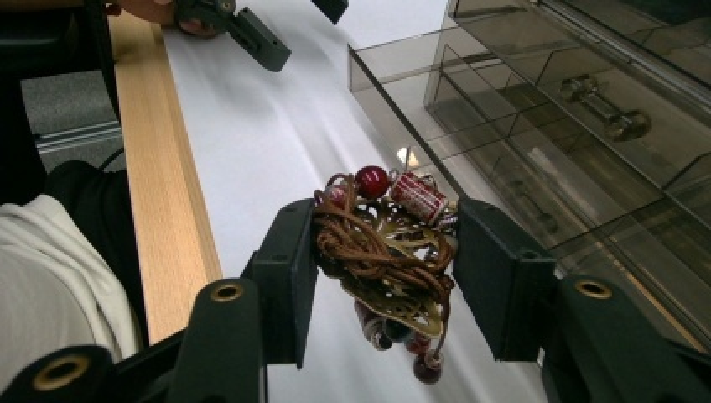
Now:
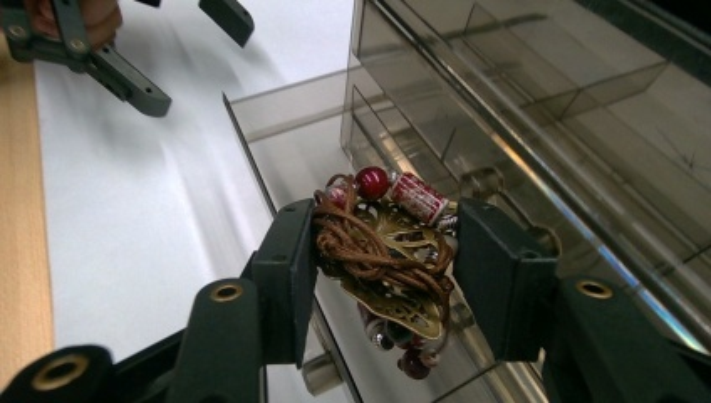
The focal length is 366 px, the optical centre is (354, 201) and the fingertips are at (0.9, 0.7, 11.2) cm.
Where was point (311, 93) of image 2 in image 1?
[411, 49]
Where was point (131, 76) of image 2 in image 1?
[262, 31]
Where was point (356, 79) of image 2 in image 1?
[449, 39]
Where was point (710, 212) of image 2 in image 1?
out of view
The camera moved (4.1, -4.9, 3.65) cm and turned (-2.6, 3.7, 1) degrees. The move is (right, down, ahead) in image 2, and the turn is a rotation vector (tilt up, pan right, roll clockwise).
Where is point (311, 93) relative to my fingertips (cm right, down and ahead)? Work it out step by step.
In image 1: (411, 49)
Lens distortion: small
Corrected for the turn = (411, 49) rotated by (2.6, -3.7, -1) degrees = (385, 30)
Disparity in x = 385 − 311 = 74 px
Pixels from centre = 385 − 354 = 31 px
Depth = (focal length × move right − pixels from centre × move ahead) / disparity = (366 × 4.1 − 31 × 3.65) / 74 = (1500.6 − 113.15) / 74 = 1387.45 / 74 = 18.7 cm
Right of the camera = (x − centre x) × depth / focal length = (311 − 354) × 18.7 / 366 = -2.2 cm
Down from the camera = (y − centre y) × depth / focal length = (93 − 201) × 18.7 / 366 = -5.5 cm
Offset = (right, down, depth) − fingertips = (-2.2, -5.5, 18.7) − (0.9, 0.7, 11.2) = (-3.1, -6.2, 7.5) cm
Between the fingers? no
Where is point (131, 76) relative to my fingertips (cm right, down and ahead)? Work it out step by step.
In image 1: (262, 31)
Lens distortion: small
Corrected for the turn = (262, 31) rotated by (2.6, -3.7, -1) degrees = (231, 9)
Disparity in x = 231 − 131 = 100 px
Pixels from centre = 231 − 354 = -123 px
Depth = (focal length × move right − pixels from centre × move ahead) / disparity = (366 × 4.1 − (-123) × 3.65) / 100 = (1500.6 − (-448.95)) / 100 = 1949.55 / 100 = 19.5 cm
Right of the camera = (x − centre x) × depth / focal length = (131 − 354) × 19.5 / 366 = -11.9 cm
Down from the camera = (y − centre y) × depth / focal length = (76 − 201) × 19.5 / 366 = -6.7 cm
Offset = (right, down, depth) − fingertips = (-11.9, -6.7, 19.5) − (0.9, 0.7, 11.2) = (-12.8, -7.4, 8.3) cm
Between the fingers? no
